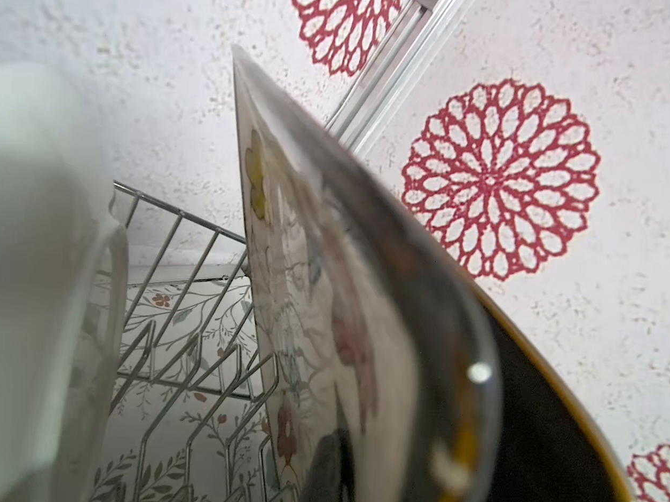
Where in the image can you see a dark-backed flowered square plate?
(315, 283)

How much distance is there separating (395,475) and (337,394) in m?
0.03

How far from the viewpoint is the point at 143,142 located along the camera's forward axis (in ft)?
1.04

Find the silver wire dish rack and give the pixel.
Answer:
(177, 251)

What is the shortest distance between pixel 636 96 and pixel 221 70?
38.9cm

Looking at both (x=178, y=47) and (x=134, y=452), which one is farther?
(x=178, y=47)

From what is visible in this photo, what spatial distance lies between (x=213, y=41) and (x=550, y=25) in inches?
13.31

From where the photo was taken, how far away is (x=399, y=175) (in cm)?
44.4

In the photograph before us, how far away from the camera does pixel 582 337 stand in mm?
347

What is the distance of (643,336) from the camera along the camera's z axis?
1.053ft

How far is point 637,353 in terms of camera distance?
0.32 m

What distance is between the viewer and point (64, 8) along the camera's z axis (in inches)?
8.97

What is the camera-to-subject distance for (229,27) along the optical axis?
29.6 centimetres

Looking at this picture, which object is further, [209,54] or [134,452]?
[209,54]

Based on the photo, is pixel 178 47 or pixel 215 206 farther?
pixel 215 206

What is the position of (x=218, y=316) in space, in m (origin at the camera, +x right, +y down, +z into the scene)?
(-0.116, 0.062, 0.376)

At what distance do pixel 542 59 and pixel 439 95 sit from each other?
0.366 feet

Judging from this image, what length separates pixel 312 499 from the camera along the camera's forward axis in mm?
70

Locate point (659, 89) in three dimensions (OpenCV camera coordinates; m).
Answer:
(0.310, -0.145, 0.316)
